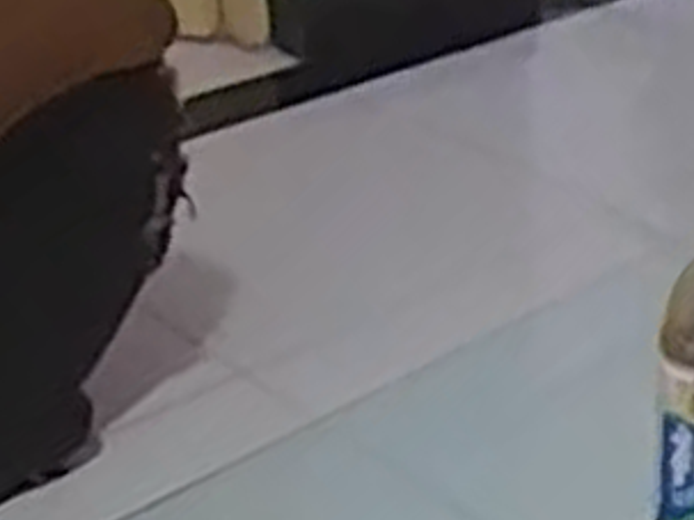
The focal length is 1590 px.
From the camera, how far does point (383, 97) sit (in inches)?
100.73

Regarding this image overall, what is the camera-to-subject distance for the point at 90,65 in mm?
1377

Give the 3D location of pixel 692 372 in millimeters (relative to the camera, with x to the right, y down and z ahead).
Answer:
(136, 44, 617)

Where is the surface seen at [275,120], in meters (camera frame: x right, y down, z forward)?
(-0.099, -0.204, 2.390)

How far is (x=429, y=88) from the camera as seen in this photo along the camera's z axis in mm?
2612

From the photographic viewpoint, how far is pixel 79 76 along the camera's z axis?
4.508 feet

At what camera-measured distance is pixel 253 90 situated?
95.00 inches

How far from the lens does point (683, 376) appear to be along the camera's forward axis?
621 mm

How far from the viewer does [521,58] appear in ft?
8.880

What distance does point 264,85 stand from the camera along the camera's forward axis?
2.427 m

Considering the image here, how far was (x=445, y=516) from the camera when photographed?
4.215 feet
